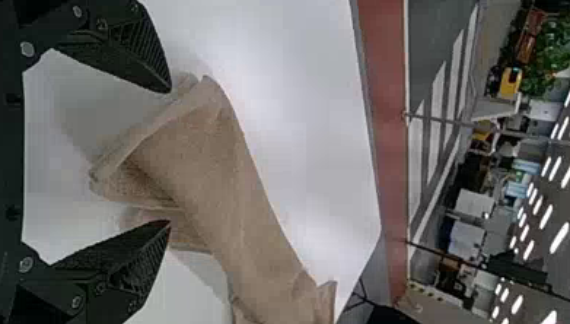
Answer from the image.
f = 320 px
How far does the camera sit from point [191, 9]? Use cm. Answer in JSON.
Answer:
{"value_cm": 28.4}
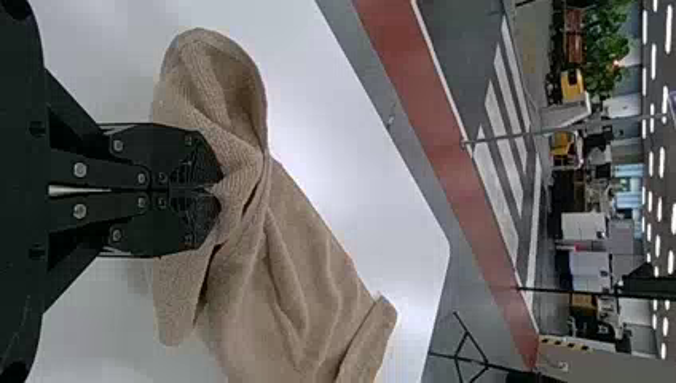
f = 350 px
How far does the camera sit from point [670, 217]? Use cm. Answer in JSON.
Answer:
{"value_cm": 794.0}
